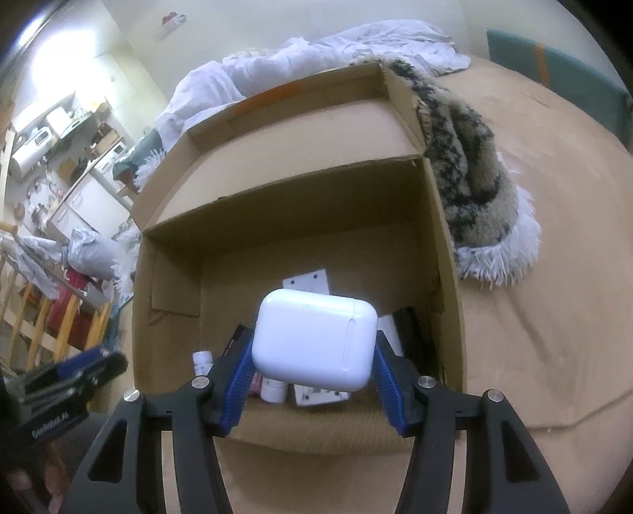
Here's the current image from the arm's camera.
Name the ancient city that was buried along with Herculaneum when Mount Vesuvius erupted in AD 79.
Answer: The city was Pompeii.
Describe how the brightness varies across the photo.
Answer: A bright glare washes out the upper left, while the corners of the frame are dark.
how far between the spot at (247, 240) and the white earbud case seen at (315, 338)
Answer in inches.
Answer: 7.7 inches
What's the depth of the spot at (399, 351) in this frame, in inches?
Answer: 7.4 inches
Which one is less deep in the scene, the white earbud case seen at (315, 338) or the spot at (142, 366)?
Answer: The white earbud case seen at (315, 338)
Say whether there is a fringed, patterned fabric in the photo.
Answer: Yes, a dark and beige patterned fabric with a white fringe lies beside the box.
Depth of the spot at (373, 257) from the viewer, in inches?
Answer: 9.3 inches
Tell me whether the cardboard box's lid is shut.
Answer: No, the lid is open.
